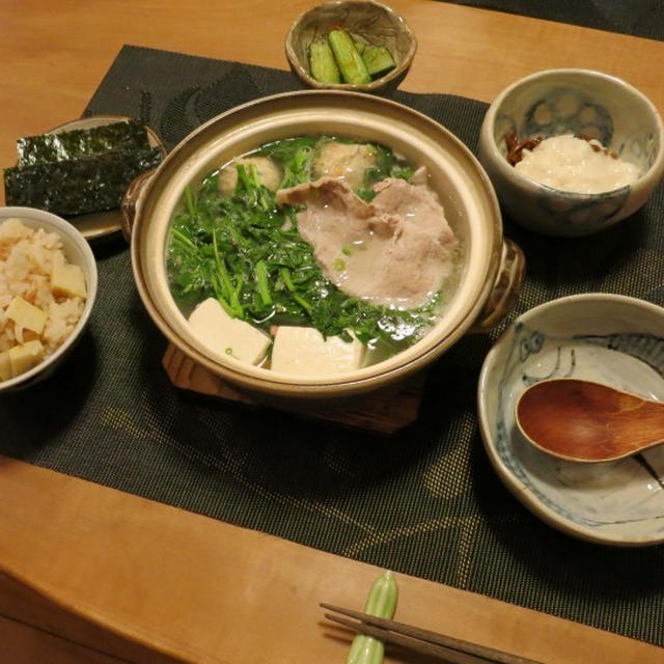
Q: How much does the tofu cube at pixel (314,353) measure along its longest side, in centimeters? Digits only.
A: 5.1
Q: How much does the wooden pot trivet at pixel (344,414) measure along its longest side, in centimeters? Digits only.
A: 14.6
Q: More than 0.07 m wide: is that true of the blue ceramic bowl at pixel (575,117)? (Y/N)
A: Y.
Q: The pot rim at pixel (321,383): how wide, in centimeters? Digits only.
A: 19.2
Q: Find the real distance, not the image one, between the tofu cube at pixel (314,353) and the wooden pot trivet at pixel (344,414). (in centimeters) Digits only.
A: 4.4
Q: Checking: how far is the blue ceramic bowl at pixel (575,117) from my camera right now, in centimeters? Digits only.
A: 65.1
